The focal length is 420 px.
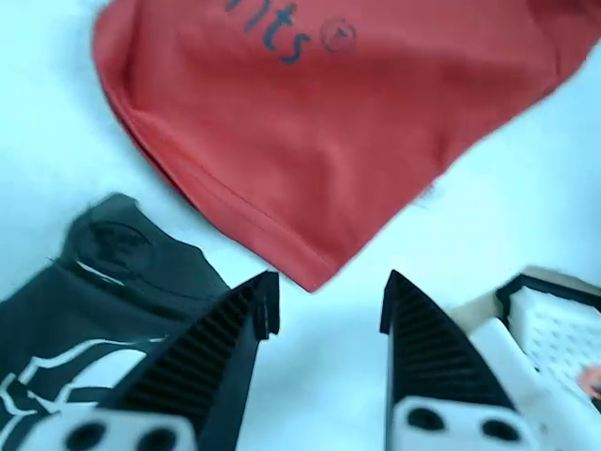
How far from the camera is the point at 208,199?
19.4cm

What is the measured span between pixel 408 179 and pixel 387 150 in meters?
0.017

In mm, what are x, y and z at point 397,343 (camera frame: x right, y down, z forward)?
(22, 27, 97)

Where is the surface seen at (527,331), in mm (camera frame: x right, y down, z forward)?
(121, 56, 226)

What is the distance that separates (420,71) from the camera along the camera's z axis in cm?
17.7

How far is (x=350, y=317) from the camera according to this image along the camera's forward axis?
0.761 feet

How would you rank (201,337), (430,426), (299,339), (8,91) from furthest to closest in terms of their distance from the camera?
(299,339), (8,91), (201,337), (430,426)

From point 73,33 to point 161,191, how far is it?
2.76 inches

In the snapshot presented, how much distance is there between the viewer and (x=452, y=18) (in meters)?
0.169

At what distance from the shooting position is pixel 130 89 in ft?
0.574

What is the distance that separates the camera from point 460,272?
0.728 feet

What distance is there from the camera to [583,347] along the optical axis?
0.233 meters

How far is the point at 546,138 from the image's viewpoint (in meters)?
0.193

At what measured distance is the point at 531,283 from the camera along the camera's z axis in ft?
0.749

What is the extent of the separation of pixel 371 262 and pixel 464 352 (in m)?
0.125

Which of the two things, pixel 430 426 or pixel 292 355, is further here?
pixel 292 355

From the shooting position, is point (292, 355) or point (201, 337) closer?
point (201, 337)

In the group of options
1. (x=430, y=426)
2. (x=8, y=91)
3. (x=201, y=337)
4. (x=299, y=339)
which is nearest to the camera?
(x=430, y=426)

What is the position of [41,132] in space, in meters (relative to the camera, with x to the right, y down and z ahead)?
(-0.109, -0.039, 0.180)

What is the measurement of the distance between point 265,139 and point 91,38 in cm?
7.7

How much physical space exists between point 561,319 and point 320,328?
127 mm

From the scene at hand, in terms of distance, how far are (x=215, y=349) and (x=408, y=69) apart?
0.451 ft
